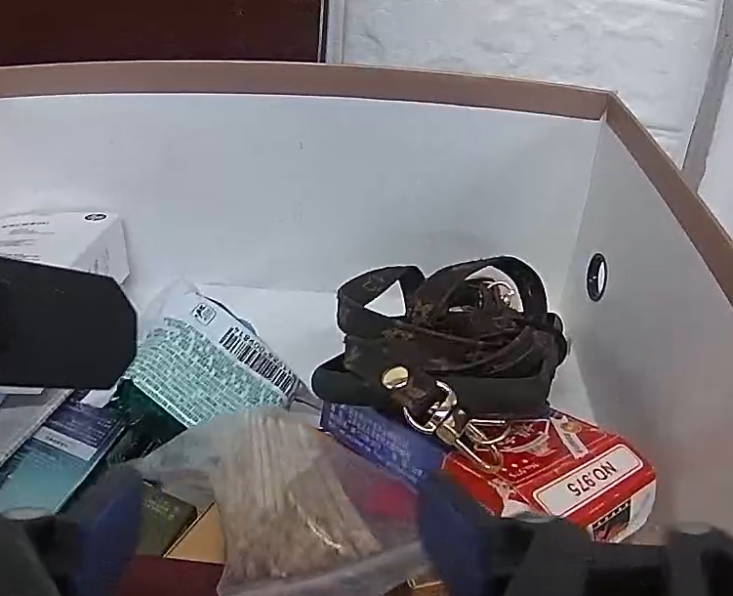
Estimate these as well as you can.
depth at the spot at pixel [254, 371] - 10.3 inches
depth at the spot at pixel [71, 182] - 12.5 inches
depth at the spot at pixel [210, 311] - 10.6 inches
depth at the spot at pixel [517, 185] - 12.8 inches
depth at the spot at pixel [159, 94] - 11.6 inches
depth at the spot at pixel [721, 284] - 8.0 inches
